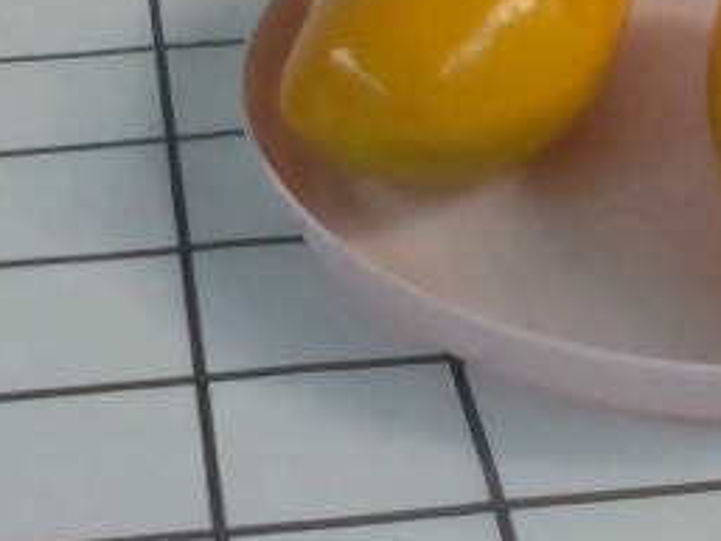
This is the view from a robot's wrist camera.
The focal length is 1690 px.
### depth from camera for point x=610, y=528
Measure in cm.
28.6cm

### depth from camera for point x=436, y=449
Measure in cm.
30.1cm

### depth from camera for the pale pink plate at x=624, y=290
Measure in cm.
33.3cm

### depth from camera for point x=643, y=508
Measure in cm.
29.0cm

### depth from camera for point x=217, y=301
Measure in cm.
33.3cm

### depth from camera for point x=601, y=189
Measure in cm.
35.7cm

